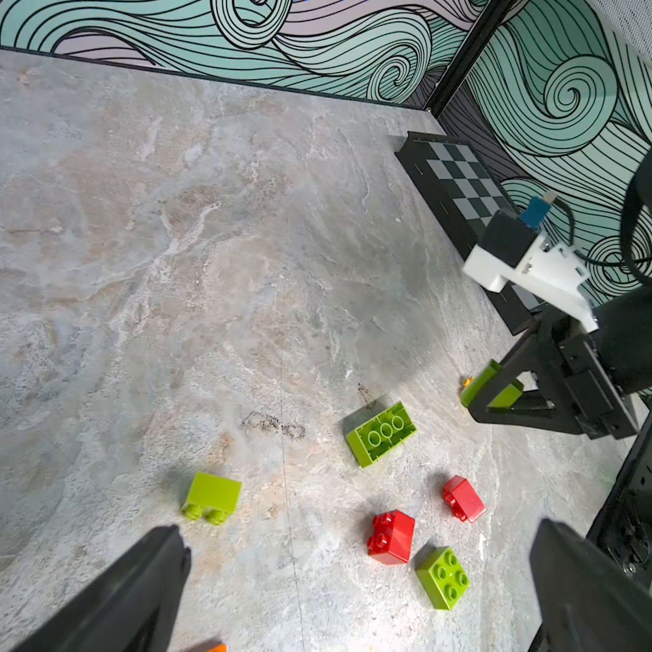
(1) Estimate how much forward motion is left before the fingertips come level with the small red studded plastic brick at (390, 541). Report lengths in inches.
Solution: 4.9in
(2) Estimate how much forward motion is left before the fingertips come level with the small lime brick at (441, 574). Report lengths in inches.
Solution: 4.9in
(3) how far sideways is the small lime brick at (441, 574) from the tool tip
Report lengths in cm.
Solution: right 7.1cm
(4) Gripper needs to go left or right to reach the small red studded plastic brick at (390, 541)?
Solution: right
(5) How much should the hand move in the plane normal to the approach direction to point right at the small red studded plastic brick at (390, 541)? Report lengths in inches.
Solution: right 1.0in; down 7.0in
